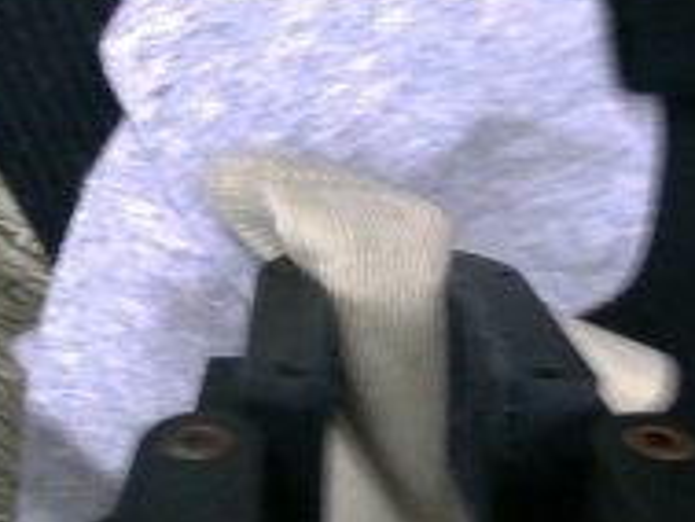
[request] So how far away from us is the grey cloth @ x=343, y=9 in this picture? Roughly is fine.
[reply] 116 mm
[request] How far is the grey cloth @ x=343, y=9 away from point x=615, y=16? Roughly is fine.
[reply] 42 mm
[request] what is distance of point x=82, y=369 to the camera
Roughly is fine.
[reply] 126 mm
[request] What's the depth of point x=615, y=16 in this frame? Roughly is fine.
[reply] 124 mm
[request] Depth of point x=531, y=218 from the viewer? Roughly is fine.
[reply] 128 mm
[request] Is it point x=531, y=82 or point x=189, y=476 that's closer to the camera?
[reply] point x=189, y=476
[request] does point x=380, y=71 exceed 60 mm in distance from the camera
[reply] yep
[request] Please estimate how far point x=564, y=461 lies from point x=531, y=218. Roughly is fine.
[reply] 59 mm
